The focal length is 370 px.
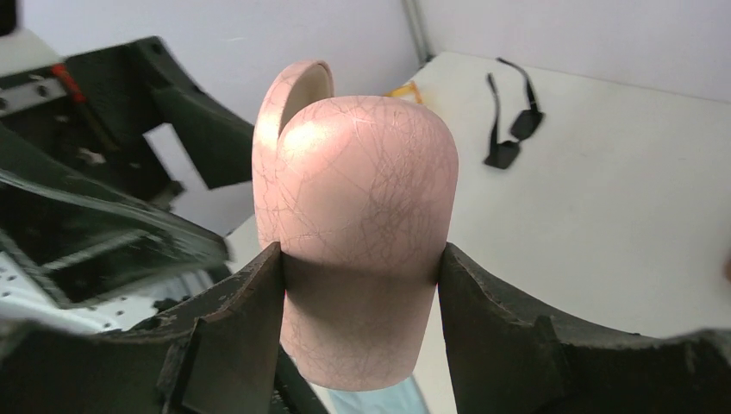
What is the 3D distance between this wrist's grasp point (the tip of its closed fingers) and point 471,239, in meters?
0.43

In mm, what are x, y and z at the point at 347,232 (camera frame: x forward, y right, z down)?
(116, -7, 8)

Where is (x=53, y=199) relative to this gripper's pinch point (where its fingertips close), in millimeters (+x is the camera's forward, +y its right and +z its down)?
(1, -127, -20)

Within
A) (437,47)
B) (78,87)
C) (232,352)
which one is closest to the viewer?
(232,352)

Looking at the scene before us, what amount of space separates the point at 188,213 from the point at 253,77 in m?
0.30

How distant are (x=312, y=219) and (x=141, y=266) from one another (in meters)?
0.10

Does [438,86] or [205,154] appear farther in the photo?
[438,86]

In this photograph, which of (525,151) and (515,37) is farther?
(515,37)

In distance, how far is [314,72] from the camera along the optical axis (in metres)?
0.14

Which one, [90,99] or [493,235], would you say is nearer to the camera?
[90,99]

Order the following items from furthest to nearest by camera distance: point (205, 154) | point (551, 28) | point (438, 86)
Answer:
point (438, 86), point (551, 28), point (205, 154)

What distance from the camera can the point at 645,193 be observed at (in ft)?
1.62

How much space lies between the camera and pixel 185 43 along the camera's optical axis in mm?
620

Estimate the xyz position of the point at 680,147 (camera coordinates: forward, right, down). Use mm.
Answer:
(517, 439, -84)

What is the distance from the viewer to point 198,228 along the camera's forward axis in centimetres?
15.5

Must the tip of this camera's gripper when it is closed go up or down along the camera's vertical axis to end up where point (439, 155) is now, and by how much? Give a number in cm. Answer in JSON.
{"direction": "up", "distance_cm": 3.3}

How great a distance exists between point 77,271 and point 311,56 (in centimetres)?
69.7

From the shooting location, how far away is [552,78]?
2.306 ft

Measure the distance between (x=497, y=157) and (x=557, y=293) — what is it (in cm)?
24.9

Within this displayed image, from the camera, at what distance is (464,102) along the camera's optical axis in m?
0.75

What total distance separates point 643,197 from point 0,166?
61.6cm

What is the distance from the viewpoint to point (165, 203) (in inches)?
9.23

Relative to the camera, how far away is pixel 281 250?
0.13 meters

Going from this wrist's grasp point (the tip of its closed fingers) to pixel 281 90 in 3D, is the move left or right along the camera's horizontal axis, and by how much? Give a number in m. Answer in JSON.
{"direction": "left", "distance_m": 0.027}

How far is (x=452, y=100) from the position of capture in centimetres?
76.6

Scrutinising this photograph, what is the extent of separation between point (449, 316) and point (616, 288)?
408mm

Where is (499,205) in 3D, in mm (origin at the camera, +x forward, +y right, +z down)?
(565, 199, -3)
